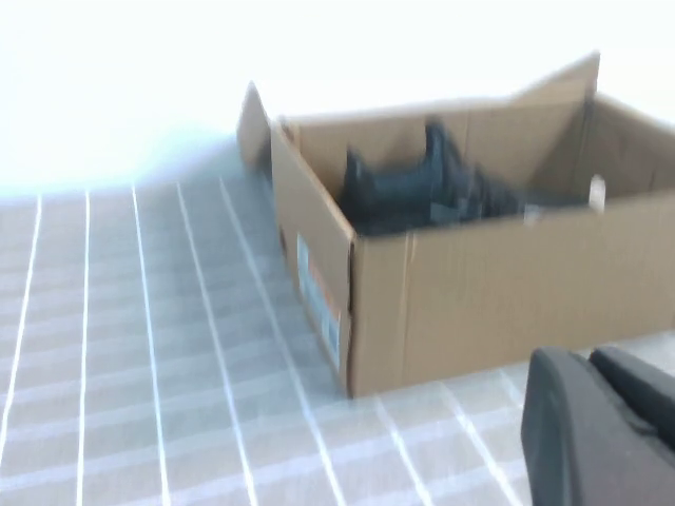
Pixel [293, 152] appears at a camera distance of 482 mm.
From where the picture was taken, pixel [295, 55] is about 718 mm away.
The image puts pixel [121, 285] at a depth of 561 mm.
The distance between the lens and pixel [606, 259] is 439 mm.
Between pixel [622, 120] and pixel [233, 313], the distance is 390 mm.
